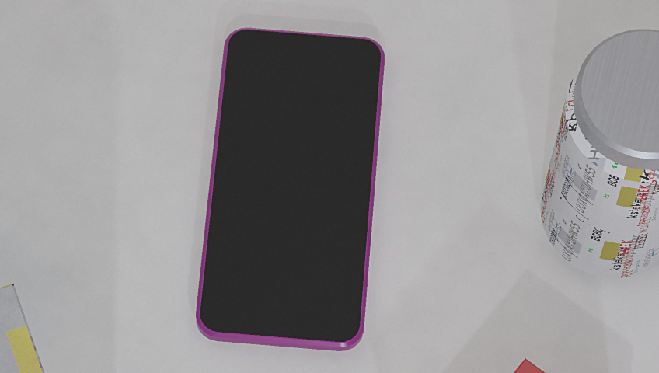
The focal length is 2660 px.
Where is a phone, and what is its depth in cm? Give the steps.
Pixel: (291, 190)
Endpoints: (210, 182), (373, 195)
Span in the image = sqrt((373 - 210)^2 + (195 - 182)^2) = 164 px
Real span ≈ 7.7 cm
Distance = focal length * real span / span in the image = 2660 * 7.7 / 164 = 124.9 cm
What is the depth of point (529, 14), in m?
1.295
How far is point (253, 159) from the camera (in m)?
1.250
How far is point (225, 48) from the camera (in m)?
1.274
